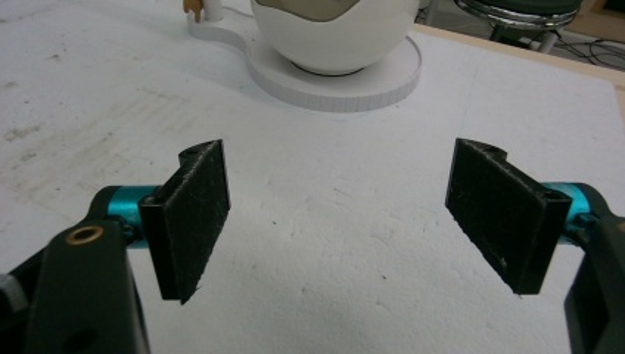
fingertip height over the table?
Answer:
The drop is 0.071 m.
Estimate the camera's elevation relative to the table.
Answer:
It's 0.158 m up.
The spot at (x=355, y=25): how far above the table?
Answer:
It's 0.067 m up.
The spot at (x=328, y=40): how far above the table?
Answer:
Its height is 0.056 m.
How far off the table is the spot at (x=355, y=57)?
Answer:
Its height is 0.040 m.
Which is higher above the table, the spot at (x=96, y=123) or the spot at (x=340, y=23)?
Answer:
The spot at (x=340, y=23) is higher.
